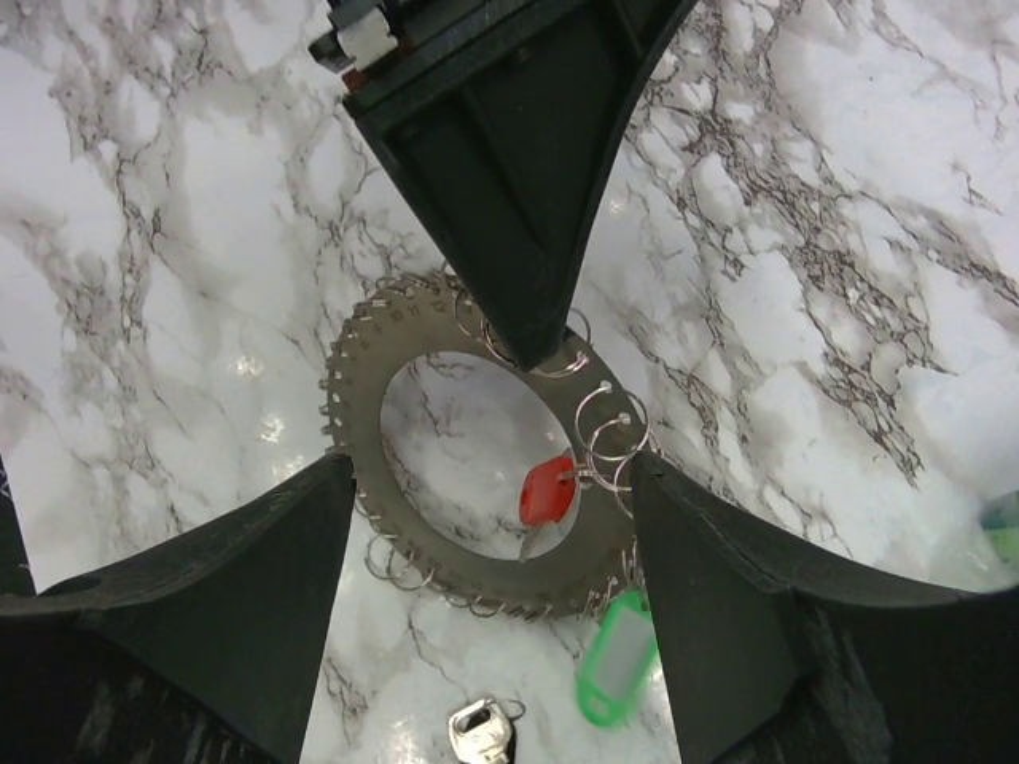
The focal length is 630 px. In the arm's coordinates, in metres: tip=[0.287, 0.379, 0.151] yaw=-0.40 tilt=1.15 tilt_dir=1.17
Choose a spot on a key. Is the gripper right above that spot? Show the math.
Key: pixel (480, 728)
Spot straight below the gripper: (500, 512)
Gap right in the image: about -0.009 m
Gap up in the image: about -0.087 m
Image right, in the arm's axes = (cos(yaw), sin(yaw)) = (cos(-0.40), sin(-0.40)) = (0.921, -0.389)
Image up, in the arm's axes = (-sin(yaw), cos(yaw)) = (0.389, 0.921)
Move = gap right * image right + gap up * image up = -0.009 * (0.921, -0.389) + (-0.087) * (0.389, 0.921) = (-0.042, -0.077) m
New position = tip + move = (0.287, 0.379) + (-0.042, -0.077) = (0.245, 0.302) m
Length of the move = sqrt((-0.042)^2 + (-0.077)^2) = 0.088 m
Lined up (within 0.02 m)? 0.088 >= 0.02, so no
